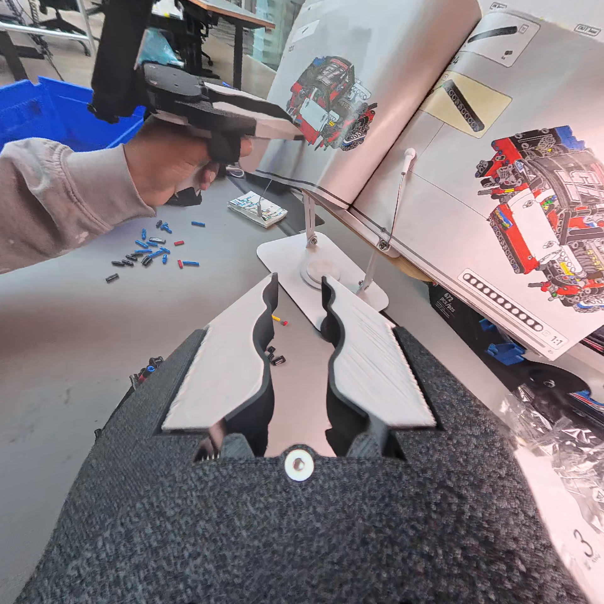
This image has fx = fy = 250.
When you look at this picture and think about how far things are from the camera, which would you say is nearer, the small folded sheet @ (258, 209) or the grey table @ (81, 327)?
The grey table is the nearer one.

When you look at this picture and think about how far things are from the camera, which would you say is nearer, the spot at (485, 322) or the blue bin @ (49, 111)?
The spot at (485, 322) is the nearer one.

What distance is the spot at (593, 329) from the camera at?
22.3 centimetres or so.

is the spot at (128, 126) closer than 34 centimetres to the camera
nope

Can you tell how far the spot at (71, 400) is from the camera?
25.9 centimetres.

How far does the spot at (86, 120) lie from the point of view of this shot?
That's 53.8 centimetres.

